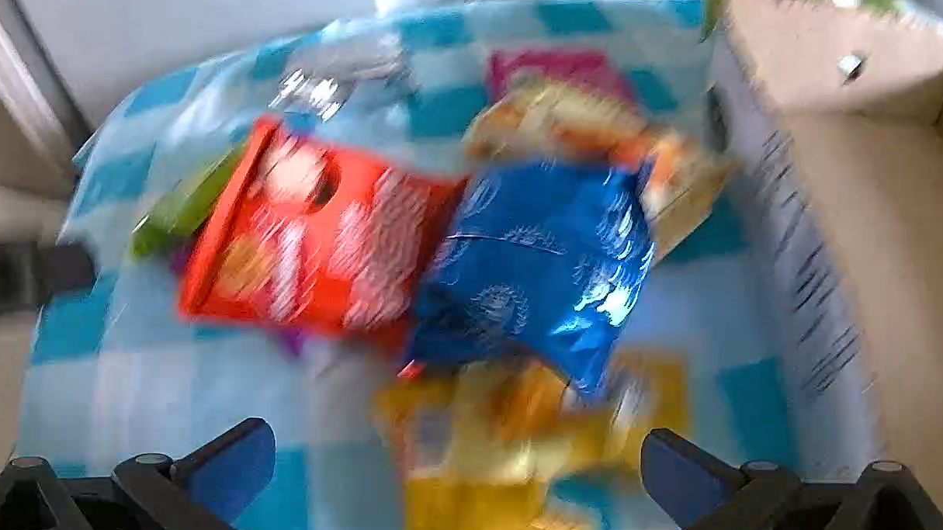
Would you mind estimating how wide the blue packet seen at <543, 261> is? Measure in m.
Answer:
0.069 metres
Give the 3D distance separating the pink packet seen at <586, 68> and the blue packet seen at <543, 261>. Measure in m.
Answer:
0.201 metres
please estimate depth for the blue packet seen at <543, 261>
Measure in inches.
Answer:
7.1 inches
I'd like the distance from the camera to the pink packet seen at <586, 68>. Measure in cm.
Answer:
33.2 centimetres
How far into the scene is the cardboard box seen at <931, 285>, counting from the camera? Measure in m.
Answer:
0.223 metres
